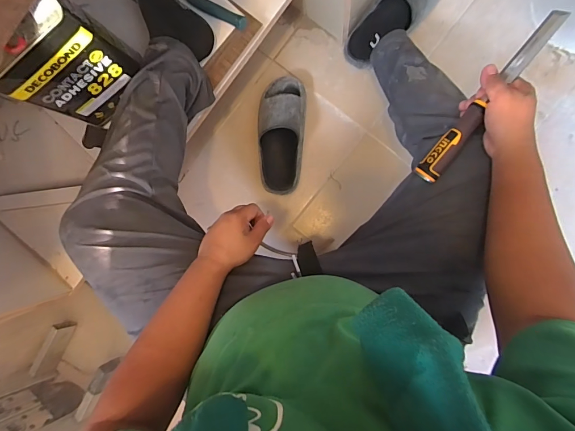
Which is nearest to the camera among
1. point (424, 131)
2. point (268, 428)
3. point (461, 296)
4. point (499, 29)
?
point (268, 428)

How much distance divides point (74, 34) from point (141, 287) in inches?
15.21

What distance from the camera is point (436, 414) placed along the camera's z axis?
187mm

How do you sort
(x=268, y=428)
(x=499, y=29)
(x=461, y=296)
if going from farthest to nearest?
(x=499, y=29) → (x=461, y=296) → (x=268, y=428)

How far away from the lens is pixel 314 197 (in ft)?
2.78

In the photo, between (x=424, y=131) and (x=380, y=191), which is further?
(x=380, y=191)

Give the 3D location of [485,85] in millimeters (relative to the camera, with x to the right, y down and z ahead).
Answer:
(275, -181, 465)

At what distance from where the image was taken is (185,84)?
649mm

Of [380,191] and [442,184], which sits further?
[380,191]

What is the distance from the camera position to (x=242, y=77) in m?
0.86

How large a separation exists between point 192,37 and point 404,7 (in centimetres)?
45.5

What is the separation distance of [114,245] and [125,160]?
5.75 inches

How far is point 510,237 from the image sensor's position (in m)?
0.41

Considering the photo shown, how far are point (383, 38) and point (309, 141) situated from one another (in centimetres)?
28.0

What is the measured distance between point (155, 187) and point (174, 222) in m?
0.07

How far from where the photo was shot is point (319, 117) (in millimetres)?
850

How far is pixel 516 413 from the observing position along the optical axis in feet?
0.77

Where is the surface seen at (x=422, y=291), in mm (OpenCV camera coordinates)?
(193, 108, 477)

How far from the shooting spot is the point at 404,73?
65.1cm

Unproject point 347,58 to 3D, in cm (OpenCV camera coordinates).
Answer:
(14.6, -38.2, 81.5)

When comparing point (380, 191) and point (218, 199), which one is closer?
point (380, 191)

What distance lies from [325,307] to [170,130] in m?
0.43

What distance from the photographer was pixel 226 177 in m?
0.88
